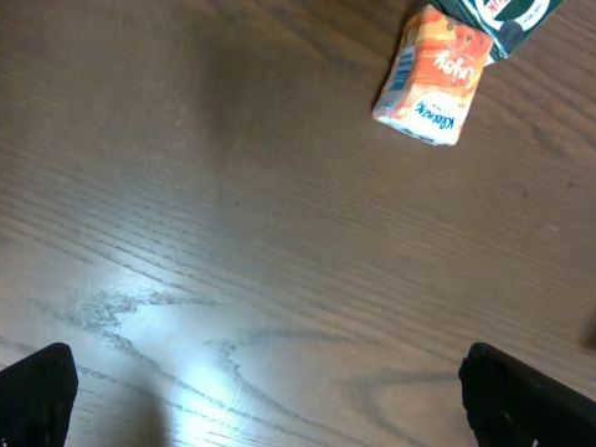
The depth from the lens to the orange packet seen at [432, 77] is 25.7cm.
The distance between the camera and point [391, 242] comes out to 30.3cm.
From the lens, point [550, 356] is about 35.2cm away.
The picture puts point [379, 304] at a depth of 30.8cm.
